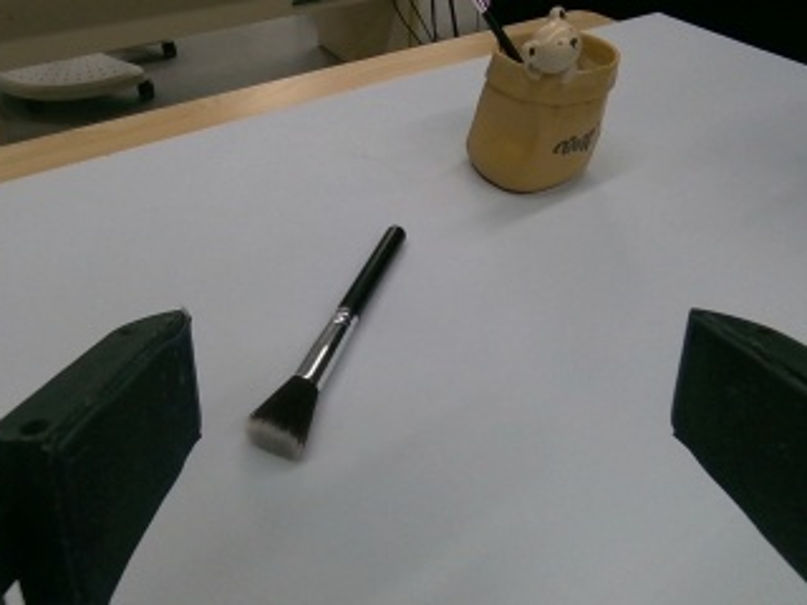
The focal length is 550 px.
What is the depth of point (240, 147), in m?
0.39
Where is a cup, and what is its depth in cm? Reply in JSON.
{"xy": [540, 112], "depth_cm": 31.6}
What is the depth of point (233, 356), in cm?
25.7
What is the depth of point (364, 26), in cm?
186.5
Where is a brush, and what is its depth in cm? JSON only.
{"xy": [278, 422], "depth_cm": 21.5}
